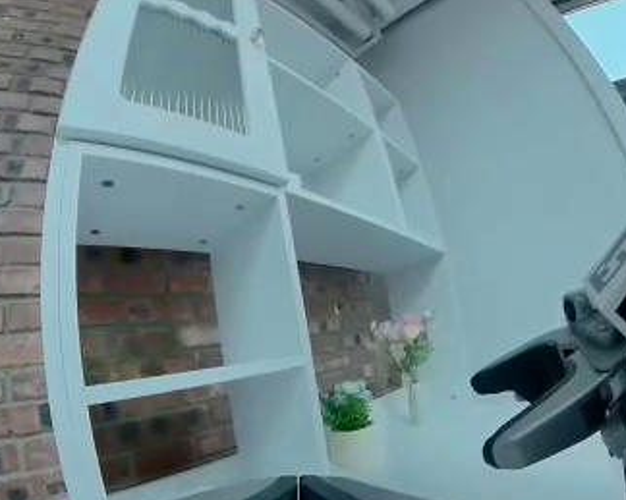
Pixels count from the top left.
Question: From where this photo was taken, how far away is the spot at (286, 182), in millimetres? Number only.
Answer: 443

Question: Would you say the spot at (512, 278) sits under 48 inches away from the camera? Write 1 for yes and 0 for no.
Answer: 1

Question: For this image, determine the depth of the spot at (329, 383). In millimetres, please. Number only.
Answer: 804

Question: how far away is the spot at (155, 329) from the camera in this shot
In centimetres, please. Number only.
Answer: 51.4

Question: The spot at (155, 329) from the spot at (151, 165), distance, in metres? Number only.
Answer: 0.349

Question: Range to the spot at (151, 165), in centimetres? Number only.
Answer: 30.7

